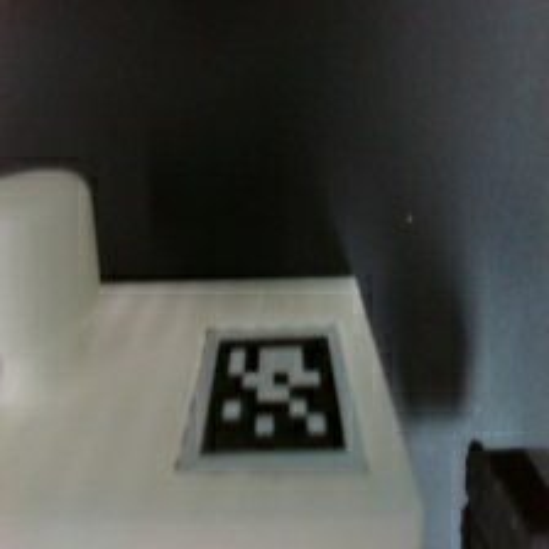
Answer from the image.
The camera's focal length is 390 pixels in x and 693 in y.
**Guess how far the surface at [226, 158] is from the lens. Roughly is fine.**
8 centimeters

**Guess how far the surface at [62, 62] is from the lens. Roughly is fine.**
8 centimeters

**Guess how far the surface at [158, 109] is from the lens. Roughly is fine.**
8 centimeters

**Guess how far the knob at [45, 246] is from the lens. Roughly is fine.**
6 centimeters

